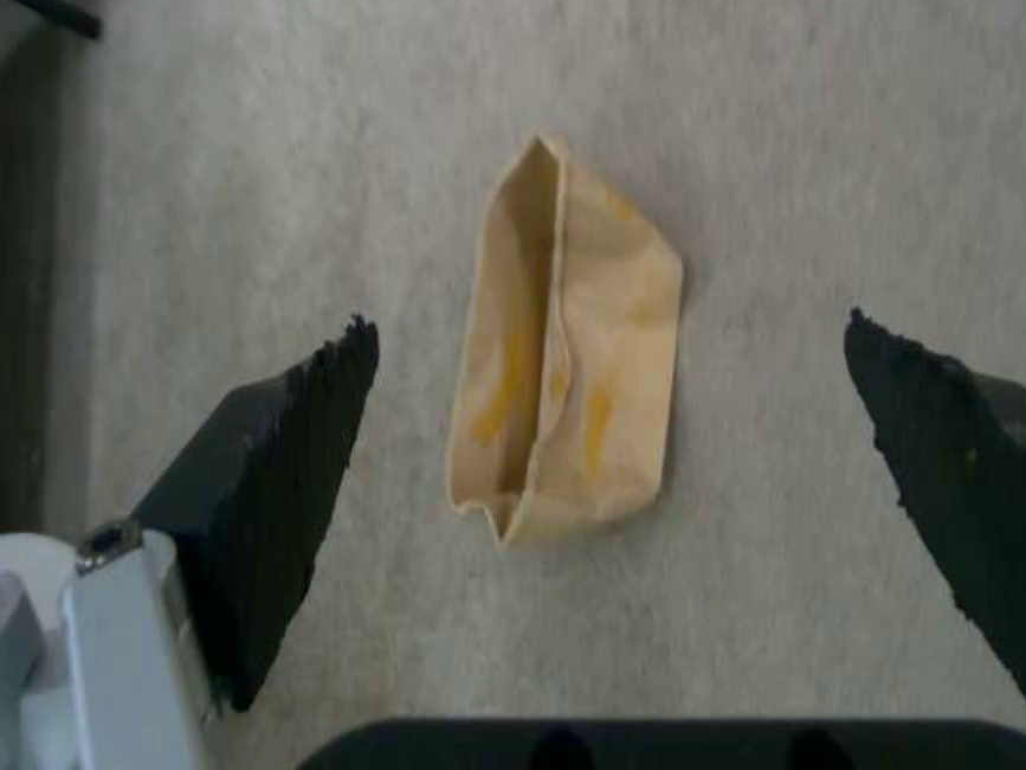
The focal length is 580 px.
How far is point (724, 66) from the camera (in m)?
0.336
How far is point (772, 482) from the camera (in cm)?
31.0
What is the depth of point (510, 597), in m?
0.384
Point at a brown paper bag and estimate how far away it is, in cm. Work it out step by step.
Position in the image: (562, 406)
Endpoints: (467, 335), (673, 361)
Size in pixels = √((673 - 467)² + (361 - 335)²) = 208 px
Real size ≈ 12.0 cm
Distance from the camera = focal length · real size / size in pixels = 580 · 12.0 / 208 = 33.5 cm
